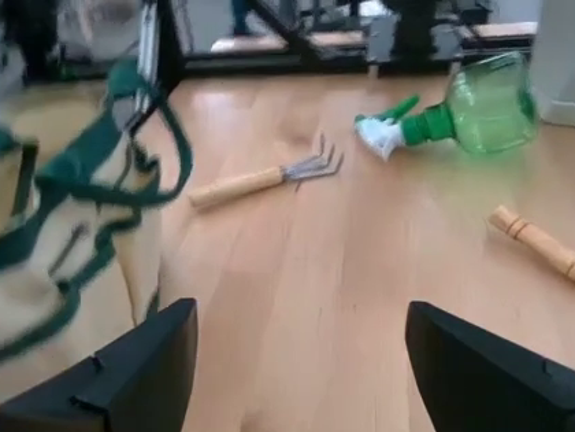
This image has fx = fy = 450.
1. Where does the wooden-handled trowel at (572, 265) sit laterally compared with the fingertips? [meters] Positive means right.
0.201
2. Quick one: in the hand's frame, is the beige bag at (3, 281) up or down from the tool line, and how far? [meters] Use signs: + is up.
-0.026
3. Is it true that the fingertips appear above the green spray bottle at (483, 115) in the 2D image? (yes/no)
No.
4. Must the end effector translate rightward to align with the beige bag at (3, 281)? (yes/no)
No.
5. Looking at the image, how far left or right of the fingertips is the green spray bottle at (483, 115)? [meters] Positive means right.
0.190
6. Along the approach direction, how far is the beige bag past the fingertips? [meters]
0.078
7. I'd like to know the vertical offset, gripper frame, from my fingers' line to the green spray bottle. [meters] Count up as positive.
0.024
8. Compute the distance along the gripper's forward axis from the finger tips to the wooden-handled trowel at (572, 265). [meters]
0.184
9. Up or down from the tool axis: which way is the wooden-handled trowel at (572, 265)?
down
